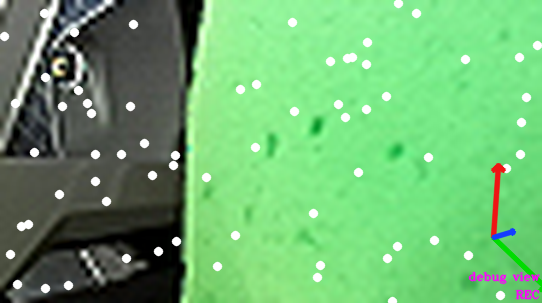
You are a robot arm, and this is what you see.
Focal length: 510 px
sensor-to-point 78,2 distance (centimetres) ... 106.6
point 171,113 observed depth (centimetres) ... 56.2
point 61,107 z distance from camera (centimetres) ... 66.4
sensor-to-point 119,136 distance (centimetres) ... 60.5
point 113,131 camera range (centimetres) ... 61.1
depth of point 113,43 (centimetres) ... 62.3
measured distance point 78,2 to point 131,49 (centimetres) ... 54.0
